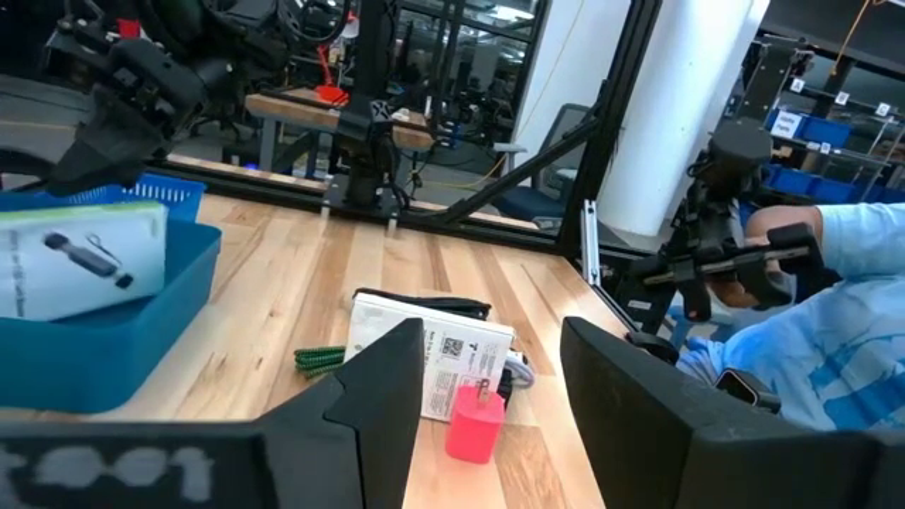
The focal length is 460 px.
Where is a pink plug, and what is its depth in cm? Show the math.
Location: (478, 412)
Edge pixels: (468, 460), (486, 381)
Size in pixels = √((486 - 468)² + (460 - 381)²) = 81 px
True size ≈ 5.5 cm
Distance = focal length × true size / size in pixels = 460 × 5.5 / 81 = 31.2 cm
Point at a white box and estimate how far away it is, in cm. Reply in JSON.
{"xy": [467, 344], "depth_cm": 33.3}
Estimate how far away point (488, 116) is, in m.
2.132
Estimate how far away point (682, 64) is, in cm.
419.6
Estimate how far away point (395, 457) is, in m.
0.076
